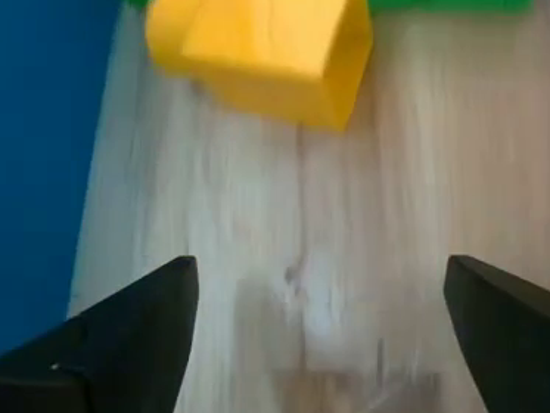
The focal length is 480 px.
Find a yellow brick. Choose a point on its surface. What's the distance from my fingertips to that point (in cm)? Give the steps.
Where the fingertips would meet: pixel (330, 278), depth: about 11.0 cm
Yellow brick: pixel (277, 33), depth: about 11.0 cm
Ahead = object depth - fingertip depth = 11.0 - 11.0 = 0.0 cm
Right of the fingertips: about -1.2 cm
Down from the fingertips: about -5.6 cm
Total distance = sqrt(ahead^2 + right^2 + down^2) = sqrt(0.0^2 + (-1.2)^2 + (-5.6)^2) = 5.7 cm
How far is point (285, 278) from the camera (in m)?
0.12
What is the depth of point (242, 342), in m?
0.12
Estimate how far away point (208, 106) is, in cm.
14.7
